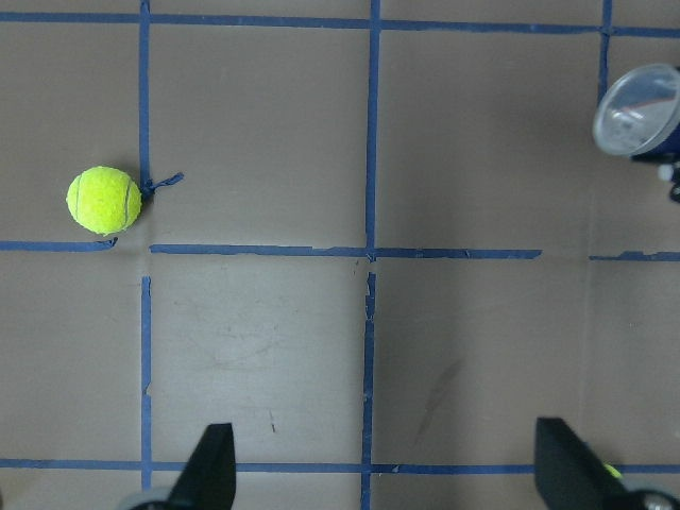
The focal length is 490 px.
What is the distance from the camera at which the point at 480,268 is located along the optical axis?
1.750 feet

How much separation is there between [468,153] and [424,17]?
14.9 cm

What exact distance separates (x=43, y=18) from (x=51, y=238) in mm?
228

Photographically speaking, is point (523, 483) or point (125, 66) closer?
point (125, 66)

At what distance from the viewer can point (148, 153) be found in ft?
1.70

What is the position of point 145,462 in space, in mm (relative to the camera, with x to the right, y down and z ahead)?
(-220, 230, 540)

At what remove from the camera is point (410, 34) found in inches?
20.33

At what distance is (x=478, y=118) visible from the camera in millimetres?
523

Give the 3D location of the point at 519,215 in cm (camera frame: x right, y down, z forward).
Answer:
(18.8, -4.2, 53.1)

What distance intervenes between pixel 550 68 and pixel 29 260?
0.59 m

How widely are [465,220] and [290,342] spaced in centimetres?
23.2

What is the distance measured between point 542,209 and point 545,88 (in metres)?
0.13

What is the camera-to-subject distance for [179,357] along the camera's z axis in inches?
21.02

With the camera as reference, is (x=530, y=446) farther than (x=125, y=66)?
Yes

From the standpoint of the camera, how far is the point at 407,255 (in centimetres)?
53.1

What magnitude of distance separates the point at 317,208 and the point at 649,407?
432 mm

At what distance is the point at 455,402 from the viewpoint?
1.780 ft

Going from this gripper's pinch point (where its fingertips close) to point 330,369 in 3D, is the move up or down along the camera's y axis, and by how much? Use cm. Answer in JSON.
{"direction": "down", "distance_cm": 6.8}

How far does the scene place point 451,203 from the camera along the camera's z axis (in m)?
0.53

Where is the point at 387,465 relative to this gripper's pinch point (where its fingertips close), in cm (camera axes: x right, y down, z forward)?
(3.5, 17.7, 38.6)

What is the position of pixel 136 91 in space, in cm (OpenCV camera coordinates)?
(-21.8, -17.0, 51.4)

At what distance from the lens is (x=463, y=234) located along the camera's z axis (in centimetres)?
53.1

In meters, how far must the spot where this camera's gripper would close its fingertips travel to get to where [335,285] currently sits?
0.37

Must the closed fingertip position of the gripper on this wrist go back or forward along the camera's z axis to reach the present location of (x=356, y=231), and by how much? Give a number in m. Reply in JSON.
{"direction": "forward", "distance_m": 0.368}
